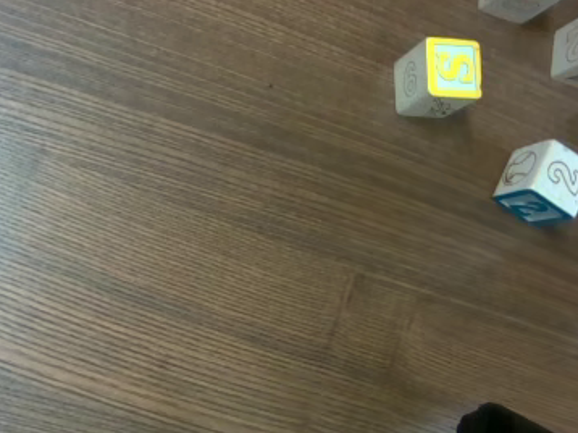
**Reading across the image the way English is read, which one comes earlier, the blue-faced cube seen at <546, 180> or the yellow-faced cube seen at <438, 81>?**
The yellow-faced cube

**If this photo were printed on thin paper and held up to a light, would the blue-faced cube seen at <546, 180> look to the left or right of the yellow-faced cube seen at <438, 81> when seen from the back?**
Left

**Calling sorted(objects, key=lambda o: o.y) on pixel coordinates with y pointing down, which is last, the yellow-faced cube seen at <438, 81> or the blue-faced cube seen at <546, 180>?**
The blue-faced cube

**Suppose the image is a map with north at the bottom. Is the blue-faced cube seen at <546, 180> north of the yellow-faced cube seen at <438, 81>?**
Yes

